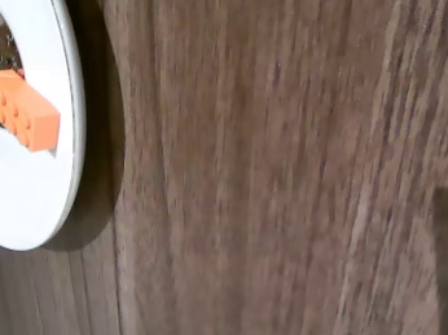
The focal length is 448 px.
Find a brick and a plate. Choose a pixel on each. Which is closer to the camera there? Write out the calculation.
Brick: at (21, 111), depth ~ 18.2 cm
Plate: at (8, 193), depth ~ 22.8 cm
Depths: 18.2 < 22.8
Closer: brick
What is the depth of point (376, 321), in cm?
13.8
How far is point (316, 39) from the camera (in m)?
0.12
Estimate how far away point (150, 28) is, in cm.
15.5
